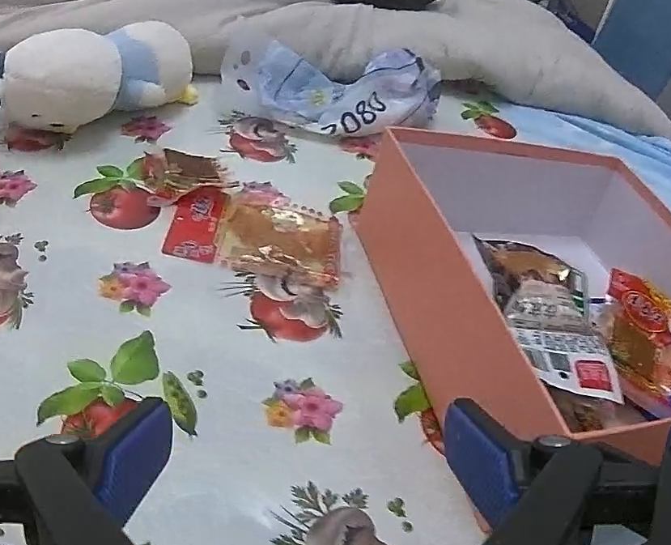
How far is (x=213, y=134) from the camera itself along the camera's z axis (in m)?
0.683

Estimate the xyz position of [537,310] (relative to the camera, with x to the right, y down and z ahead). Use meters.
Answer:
(0.154, 0.029, 0.445)

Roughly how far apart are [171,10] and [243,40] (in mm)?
109

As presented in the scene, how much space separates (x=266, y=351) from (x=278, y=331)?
25 mm

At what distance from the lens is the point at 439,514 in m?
0.395

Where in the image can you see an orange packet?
(283, 241)

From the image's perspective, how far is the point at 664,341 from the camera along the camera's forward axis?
536mm

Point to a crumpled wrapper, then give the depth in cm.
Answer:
[185,170], 60.3 cm

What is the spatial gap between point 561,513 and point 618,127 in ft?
3.663

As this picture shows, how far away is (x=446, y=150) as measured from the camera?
1.928 feet

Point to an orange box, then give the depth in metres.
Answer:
[411, 245], 0.504 metres

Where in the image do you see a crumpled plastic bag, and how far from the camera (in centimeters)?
(336, 88), 76.9 centimeters

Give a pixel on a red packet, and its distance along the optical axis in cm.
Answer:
[193,229], 55.7 cm

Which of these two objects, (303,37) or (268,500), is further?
(303,37)

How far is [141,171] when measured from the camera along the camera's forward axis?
604mm

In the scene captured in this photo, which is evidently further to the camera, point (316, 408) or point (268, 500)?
point (316, 408)

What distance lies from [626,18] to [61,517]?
222.2 centimetres

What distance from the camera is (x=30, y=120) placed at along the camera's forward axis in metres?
0.567

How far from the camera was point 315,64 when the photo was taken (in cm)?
82.4

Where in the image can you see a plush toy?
[83, 76]

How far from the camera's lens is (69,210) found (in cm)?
53.4

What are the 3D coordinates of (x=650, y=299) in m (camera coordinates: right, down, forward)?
(0.317, 0.027, 0.551)

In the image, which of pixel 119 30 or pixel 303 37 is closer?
pixel 119 30
